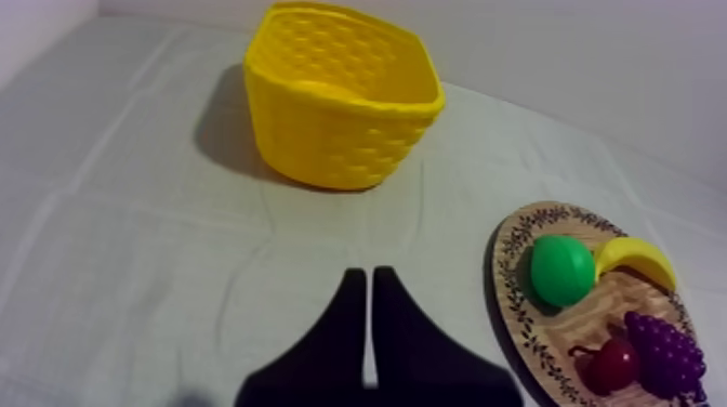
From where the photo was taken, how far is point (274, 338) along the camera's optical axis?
289 millimetres

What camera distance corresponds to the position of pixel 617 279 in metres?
0.45

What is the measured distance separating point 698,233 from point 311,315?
2.502 feet

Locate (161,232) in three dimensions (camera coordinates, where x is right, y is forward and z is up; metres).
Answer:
(-0.171, 0.326, -0.022)

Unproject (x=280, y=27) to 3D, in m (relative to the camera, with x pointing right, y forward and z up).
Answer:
(-0.100, 0.468, 0.217)

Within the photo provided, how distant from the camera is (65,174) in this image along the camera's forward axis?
1.094ft

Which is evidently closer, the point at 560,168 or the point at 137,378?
the point at 137,378

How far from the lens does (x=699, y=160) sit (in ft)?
2.57

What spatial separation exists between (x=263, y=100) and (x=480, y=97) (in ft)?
1.56

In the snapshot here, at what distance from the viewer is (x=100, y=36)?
531 millimetres

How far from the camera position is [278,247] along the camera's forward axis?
13.86 inches

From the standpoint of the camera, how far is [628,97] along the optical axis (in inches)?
27.42

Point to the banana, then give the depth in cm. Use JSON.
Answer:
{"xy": [638, 260], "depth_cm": 44.5}

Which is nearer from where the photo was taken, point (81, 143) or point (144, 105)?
point (81, 143)

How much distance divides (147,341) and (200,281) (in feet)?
0.22

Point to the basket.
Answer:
(341,91)

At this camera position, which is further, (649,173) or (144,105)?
(649,173)

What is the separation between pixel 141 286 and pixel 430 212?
0.29 m

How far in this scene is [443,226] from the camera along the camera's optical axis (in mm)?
433
